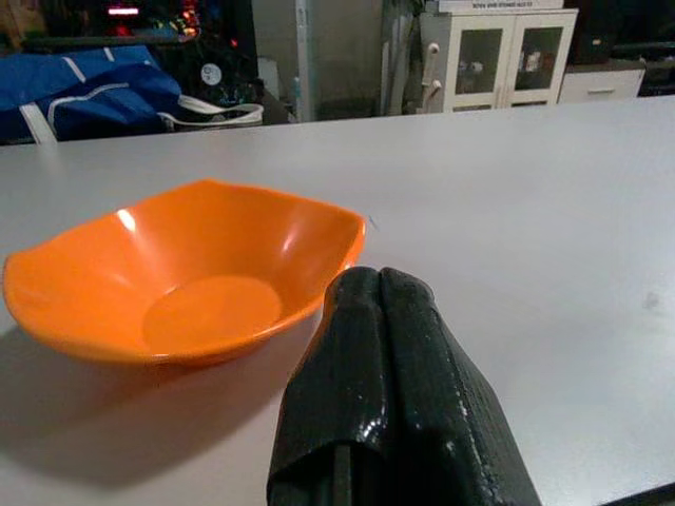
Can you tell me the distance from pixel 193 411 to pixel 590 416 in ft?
0.634

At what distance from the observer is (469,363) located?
6.8 centimetres

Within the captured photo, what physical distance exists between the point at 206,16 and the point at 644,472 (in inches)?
52.10

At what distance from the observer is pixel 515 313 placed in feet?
0.905

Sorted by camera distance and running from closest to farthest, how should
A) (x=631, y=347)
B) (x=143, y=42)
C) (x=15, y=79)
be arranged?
(x=631, y=347), (x=15, y=79), (x=143, y=42)

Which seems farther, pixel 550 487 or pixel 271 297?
pixel 271 297

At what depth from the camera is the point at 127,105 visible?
0.742m

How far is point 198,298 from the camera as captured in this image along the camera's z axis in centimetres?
28.7

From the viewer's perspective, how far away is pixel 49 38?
0.994 metres

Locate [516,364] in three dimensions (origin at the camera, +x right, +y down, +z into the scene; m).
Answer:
(0.097, 0.061, 0.238)

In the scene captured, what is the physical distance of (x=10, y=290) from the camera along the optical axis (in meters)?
0.208

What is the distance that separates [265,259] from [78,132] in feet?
1.960

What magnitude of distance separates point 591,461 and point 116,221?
0.300 metres

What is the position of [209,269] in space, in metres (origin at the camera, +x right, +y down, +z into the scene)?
(-0.095, 0.011, 0.309)

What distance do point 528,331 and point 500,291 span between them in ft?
0.136

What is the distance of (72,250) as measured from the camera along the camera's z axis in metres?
0.259

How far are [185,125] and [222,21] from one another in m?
0.523

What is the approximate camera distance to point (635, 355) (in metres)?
0.242

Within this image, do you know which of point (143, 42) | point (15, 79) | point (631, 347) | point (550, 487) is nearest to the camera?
point (550, 487)

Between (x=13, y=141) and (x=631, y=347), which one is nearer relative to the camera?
(x=631, y=347)

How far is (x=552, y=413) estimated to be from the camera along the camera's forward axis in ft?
0.683

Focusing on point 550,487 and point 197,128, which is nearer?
point 550,487

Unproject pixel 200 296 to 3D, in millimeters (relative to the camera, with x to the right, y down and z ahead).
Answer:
(-94, 28, 289)
